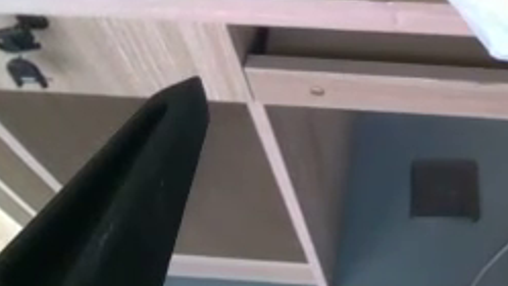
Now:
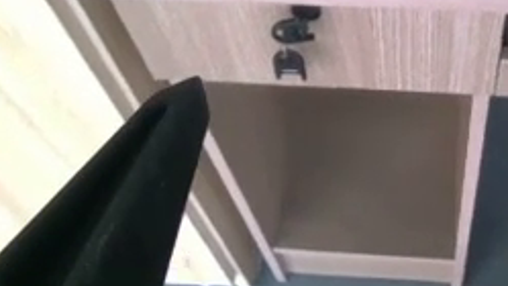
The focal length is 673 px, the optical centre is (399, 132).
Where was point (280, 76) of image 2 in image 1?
[22, 84]
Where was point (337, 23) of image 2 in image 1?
[69, 32]
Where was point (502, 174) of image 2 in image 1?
[385, 177]
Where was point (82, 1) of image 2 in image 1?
out of view
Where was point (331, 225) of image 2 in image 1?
[195, 228]
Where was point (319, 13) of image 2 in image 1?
[46, 22]
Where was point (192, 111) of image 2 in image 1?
on the gripper
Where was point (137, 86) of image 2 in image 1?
out of view
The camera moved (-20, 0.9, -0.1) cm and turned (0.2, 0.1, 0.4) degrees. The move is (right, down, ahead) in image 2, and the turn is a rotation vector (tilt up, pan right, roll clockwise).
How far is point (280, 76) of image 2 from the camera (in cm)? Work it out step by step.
Match in image 1: (22, 84)
Lens distortion: small
Corrected for the turn = (22, 84) rotated by (-0.2, -0.1, -0.4) degrees = (20, 89)
Shift in x = 20 - 280 = -260 px
Pixels from centre = 20 - 399 = -379 px
Depth = (focal length · move right - pixels from centre · move ahead) / shift = (673 · (-20) - (-379) · (-0.1)) / (-260) = (-13460 - 37.9) / (-260) = -13497.9 / (-260) = 51.9 cm
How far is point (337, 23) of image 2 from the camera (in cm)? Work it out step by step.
Match in image 1: (69, 32)
Lens distortion: small
Corrected for the turn = (69, 32) rotated by (-0.2, -0.1, -0.4) degrees = (67, 37)
Shift in x = 67 - 337 = -270 px
Pixels from centre = 67 - 399 = -332 px
Depth = (focal length · move right - pixels from centre · move ahead) / shift = (673 · (-20) - (-332) · (-0.1)) / (-270) = (-13460 - 33.2) / (-270) = -13493.2 / (-270) = 50.0 cm
